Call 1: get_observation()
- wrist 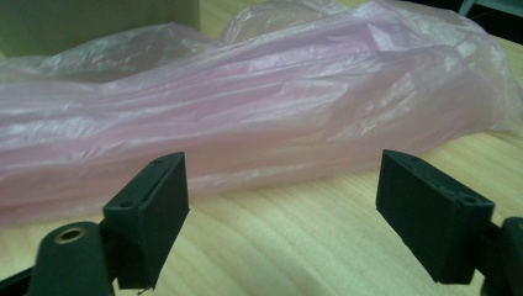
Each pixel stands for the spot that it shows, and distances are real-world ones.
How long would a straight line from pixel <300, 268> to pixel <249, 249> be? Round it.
1 inch or so.

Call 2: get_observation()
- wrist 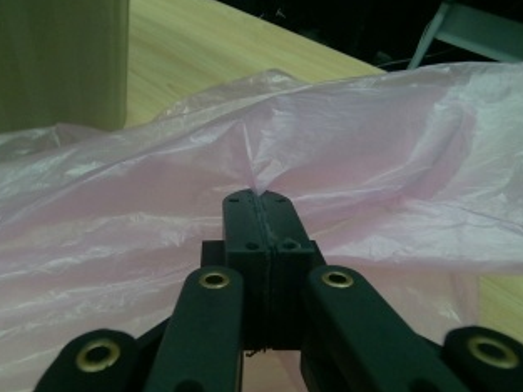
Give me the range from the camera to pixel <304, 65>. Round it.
I'd estimate 14 inches.

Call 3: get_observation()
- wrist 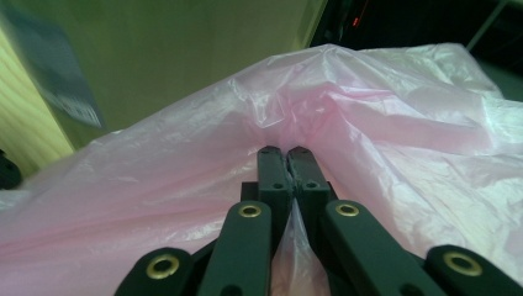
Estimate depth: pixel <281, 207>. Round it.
It's 3 inches away.

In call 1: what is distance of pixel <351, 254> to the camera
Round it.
Depth: 5 inches.

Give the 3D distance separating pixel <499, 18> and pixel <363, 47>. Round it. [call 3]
About 28 inches apart.

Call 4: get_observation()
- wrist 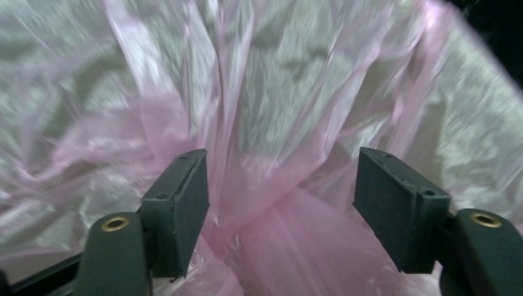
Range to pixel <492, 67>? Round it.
4 inches, roughly.

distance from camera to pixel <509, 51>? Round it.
52 inches or so.

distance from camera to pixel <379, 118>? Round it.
Pixel <379, 118> sits about 5 inches away.

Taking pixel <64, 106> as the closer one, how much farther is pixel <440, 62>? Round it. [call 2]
Looks like 62 inches.

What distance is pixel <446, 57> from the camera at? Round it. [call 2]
69 inches from the camera.

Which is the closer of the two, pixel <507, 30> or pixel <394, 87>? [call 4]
Pixel <394, 87> is closer to the camera.

